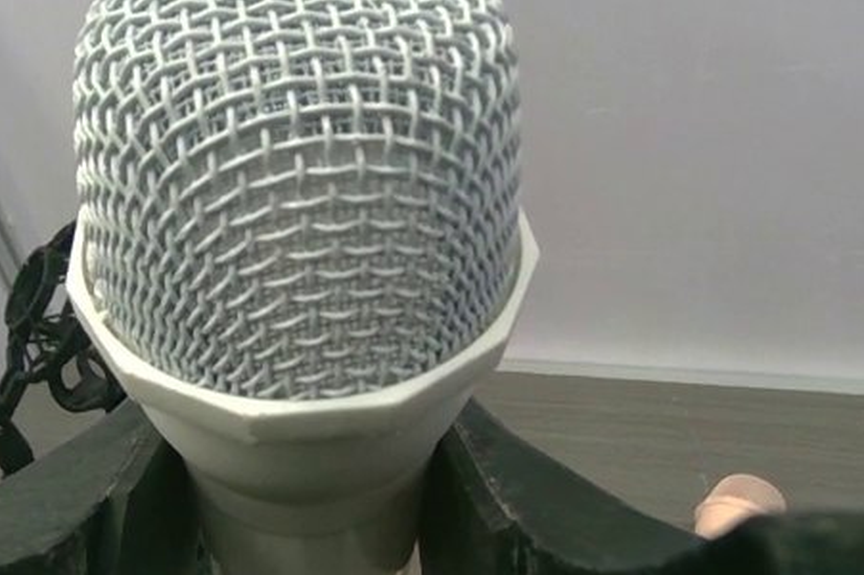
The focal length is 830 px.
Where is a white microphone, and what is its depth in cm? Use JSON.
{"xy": [303, 257], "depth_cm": 7.3}
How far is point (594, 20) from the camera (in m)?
0.573
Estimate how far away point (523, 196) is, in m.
0.670
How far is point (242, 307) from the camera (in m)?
0.075
